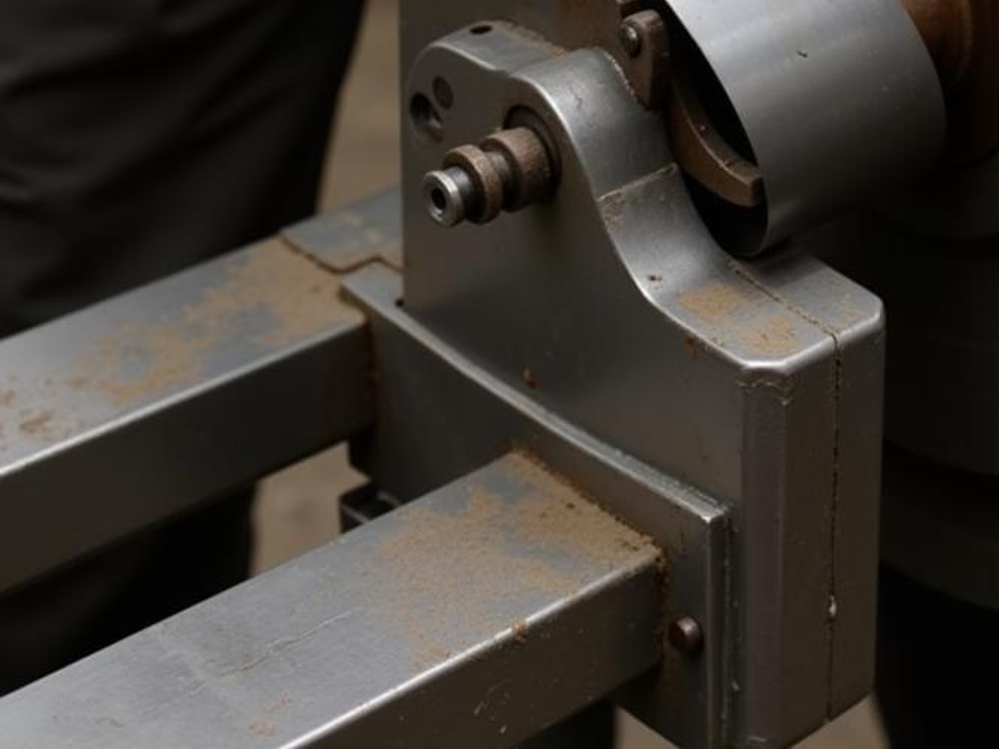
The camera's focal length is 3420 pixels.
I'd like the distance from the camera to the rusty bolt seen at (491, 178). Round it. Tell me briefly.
About 29 in from the camera.
